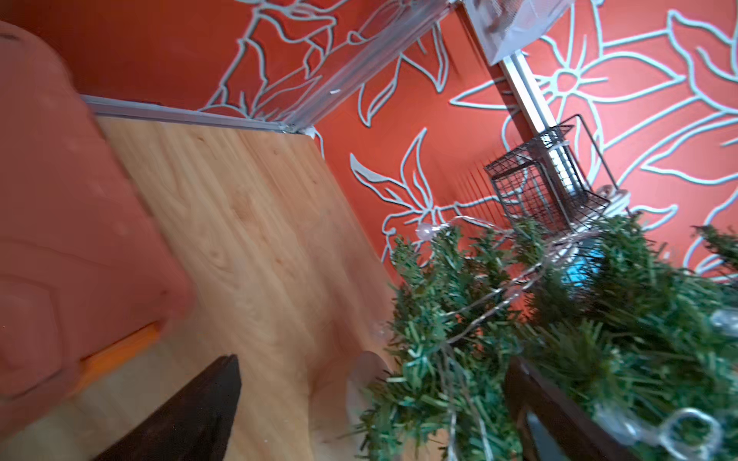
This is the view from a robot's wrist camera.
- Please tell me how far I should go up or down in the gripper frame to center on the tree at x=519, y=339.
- 6.0 centimeters down
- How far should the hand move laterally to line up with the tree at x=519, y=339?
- 10.1 centimeters right
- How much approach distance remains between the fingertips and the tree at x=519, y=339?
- 6.4 centimeters
